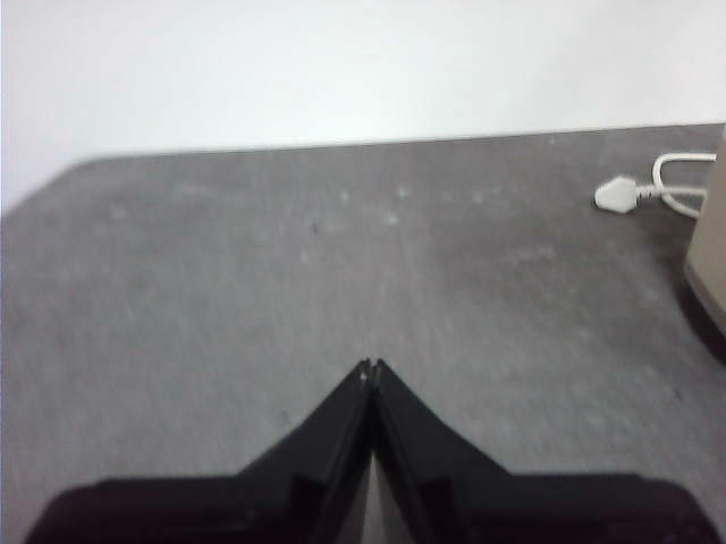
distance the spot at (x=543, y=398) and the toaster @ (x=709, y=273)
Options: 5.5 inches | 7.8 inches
5.5 inches
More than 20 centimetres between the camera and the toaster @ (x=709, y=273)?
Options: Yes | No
Yes
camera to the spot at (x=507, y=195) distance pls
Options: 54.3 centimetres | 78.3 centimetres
54.3 centimetres
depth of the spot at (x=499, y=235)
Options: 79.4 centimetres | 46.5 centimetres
46.5 centimetres
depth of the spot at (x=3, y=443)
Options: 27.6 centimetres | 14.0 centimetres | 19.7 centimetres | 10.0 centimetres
27.6 centimetres
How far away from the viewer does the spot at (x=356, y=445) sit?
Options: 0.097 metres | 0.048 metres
0.097 metres
